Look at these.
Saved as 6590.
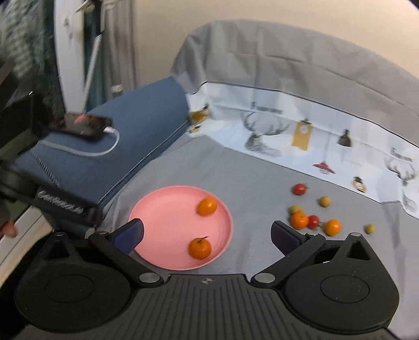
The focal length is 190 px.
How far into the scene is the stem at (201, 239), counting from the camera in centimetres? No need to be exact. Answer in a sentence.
The camera's distance to the stem at (201, 239) comes out to 33cm.

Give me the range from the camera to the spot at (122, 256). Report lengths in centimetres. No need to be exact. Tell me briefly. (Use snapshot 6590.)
The spot at (122, 256) lies at roughly 7cm from the camera.

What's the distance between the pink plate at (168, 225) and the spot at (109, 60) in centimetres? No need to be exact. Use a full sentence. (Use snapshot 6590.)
The 3D distance between the pink plate at (168, 225) and the spot at (109, 60) comes to 79cm.

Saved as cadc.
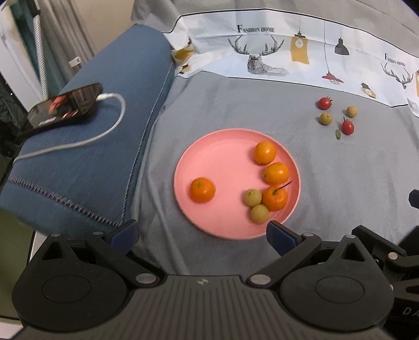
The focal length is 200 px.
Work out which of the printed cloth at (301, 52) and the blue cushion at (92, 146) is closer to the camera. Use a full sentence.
Weighing the printed cloth at (301, 52) against the blue cushion at (92, 146) for camera distance, the nearer is the blue cushion.

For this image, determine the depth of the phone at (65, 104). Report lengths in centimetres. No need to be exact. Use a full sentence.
Looking through the camera, the phone at (65, 104) is about 22cm away.

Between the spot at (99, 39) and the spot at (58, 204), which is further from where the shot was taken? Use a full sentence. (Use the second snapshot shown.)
Of the spot at (58, 204) and the spot at (99, 39), the more remote from the camera is the spot at (99, 39).

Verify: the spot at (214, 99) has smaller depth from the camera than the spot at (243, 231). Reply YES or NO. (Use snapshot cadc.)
NO.

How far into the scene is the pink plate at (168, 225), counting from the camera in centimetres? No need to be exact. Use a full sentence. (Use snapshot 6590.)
From the lens, the pink plate at (168, 225) is about 37cm away.

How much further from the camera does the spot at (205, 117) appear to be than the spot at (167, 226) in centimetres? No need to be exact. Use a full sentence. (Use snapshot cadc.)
Measured from the camera, the spot at (205, 117) sits behind the spot at (167, 226) by 13cm.

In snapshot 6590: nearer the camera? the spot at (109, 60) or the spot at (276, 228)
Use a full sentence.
Checking the spot at (109, 60) against the spot at (276, 228), the one with less depth is the spot at (276, 228).

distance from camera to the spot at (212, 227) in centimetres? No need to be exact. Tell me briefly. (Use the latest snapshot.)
The spot at (212, 227) sits 27cm from the camera.

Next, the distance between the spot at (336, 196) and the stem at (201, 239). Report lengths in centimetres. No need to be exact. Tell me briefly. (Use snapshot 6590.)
Straight-line distance, the spot at (336, 196) to the stem at (201, 239): 40cm.

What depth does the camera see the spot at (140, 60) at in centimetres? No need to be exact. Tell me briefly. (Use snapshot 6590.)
From the lens, the spot at (140, 60) is about 94cm away.

